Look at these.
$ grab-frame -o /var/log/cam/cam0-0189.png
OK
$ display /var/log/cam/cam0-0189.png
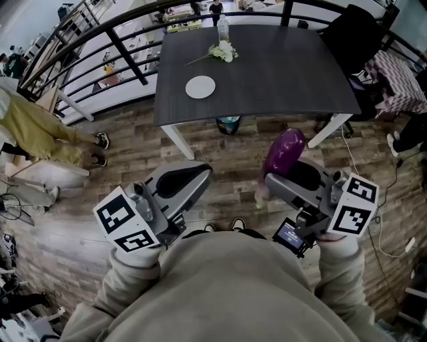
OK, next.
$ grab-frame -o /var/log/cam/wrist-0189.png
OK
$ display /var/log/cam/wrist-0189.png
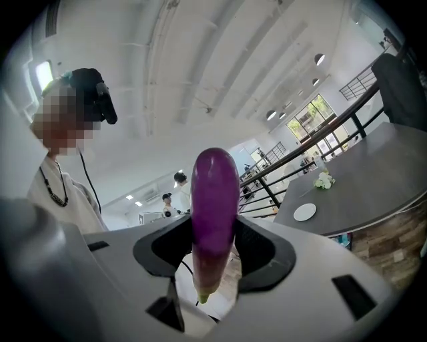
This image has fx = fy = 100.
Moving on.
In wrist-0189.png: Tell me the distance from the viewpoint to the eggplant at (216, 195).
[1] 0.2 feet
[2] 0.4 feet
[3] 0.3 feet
3
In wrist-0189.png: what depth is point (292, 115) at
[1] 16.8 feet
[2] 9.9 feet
1
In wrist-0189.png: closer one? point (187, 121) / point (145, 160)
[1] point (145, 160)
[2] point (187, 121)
1
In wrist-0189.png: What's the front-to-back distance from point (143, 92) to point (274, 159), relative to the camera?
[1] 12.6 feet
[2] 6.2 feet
1
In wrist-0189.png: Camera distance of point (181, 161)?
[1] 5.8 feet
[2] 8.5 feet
2
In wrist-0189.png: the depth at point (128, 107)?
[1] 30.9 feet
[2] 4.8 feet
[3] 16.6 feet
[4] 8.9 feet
2
